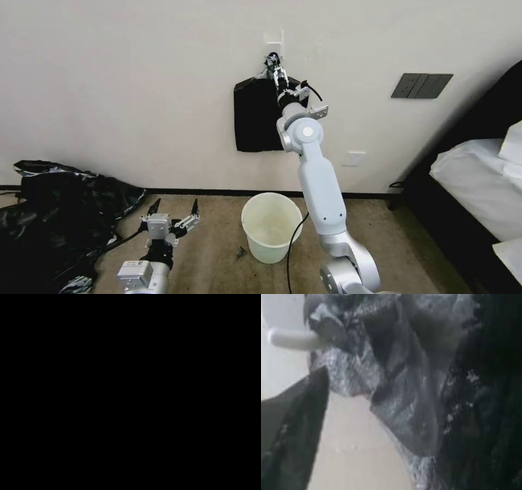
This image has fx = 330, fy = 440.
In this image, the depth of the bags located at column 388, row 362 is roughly 5.6 in.
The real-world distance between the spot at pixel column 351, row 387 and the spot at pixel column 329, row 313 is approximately 1.0 in.
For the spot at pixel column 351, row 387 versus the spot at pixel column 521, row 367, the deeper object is the spot at pixel column 351, row 387.
